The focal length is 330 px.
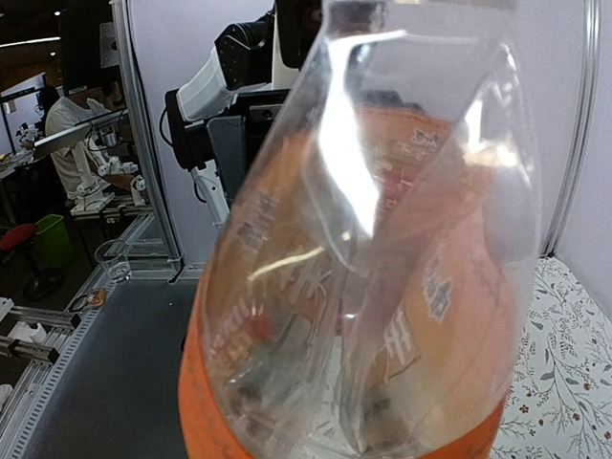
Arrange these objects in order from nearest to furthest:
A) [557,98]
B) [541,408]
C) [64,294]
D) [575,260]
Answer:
[541,408]
[557,98]
[575,260]
[64,294]

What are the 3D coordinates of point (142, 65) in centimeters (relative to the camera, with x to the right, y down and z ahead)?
(-33.7, -33.0, 54.9)

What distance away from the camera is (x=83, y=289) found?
0.729 m

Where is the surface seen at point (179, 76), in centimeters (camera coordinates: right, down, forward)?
(-25.4, -30.1, 56.6)

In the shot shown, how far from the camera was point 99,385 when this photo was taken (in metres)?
0.477

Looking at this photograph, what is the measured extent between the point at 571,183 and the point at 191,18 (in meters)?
0.952

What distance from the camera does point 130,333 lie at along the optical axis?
0.597 metres

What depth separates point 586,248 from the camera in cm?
60.8

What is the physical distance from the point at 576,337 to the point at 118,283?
107.8cm

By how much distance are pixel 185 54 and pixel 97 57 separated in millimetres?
270

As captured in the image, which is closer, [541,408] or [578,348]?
[541,408]

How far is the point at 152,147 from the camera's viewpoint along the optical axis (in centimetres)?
63.2

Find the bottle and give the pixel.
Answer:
(382, 258)

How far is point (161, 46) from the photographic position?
0.532 metres

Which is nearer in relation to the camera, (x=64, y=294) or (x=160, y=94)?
(x=160, y=94)

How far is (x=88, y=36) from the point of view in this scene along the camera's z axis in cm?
54.4

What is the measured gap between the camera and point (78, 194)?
3.459 ft

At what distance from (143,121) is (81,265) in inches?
87.48
